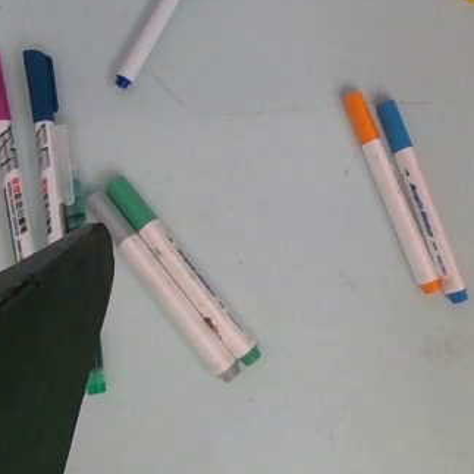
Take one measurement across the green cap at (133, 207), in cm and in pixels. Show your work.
True size ≈ 2.9 cm
Edge pixels: (112, 180), (145, 223)
Size in the image = √((145 - 112)² + (223 - 180)²) = 54 px
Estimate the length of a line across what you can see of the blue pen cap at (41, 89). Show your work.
True size ≈ 3.8 cm
Edge pixels: (36, 50), (46, 119)
Size in the image = √((46 - 36)² + (119 - 50)²) = 70 px
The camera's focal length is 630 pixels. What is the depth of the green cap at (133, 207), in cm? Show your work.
Distance = focal length · true size / size in the image = 630 · 2.9 / 54 = 33.8 cm
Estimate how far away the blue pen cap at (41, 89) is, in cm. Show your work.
Distance = focal length · true size / size in the image = 630 · 3.8 / 70 = 34.2 cm
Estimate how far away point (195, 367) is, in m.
0.334
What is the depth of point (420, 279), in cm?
35.4
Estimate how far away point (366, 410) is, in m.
0.343
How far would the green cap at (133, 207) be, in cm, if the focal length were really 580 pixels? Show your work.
Distance = focal length · true size / size in the image = 580 · 2.9 / 54 = 31.1 cm
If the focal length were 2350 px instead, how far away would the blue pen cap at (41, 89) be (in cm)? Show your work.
Distance = focal length · true size / size in the image = 2350 · 3.8 / 70 = 127.6 cm
